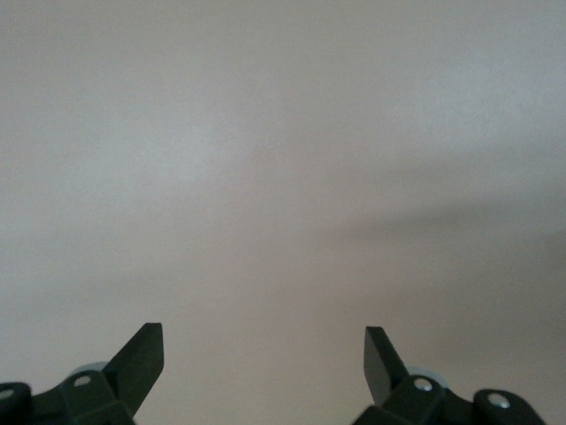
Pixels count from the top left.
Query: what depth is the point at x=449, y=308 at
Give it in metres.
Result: around 0.542 metres
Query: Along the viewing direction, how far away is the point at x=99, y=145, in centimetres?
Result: around 53.2 centimetres
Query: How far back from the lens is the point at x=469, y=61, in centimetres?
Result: around 48.7 centimetres
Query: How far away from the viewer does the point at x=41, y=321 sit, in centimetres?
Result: around 58.1 centimetres
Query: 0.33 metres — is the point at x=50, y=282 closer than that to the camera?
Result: no
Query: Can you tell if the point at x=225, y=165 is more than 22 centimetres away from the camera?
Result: yes
